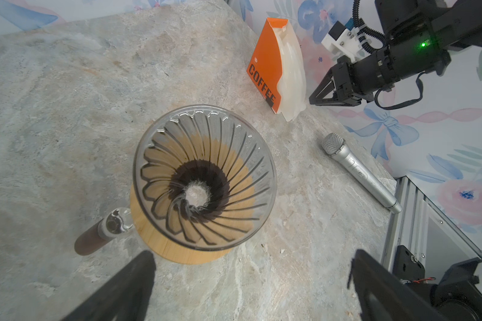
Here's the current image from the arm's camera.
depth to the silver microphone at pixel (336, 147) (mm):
455
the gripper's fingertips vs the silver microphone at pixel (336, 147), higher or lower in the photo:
lower
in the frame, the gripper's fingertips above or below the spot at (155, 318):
above
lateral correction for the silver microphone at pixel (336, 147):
right
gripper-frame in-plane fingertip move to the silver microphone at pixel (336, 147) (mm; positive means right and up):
(189, -124)
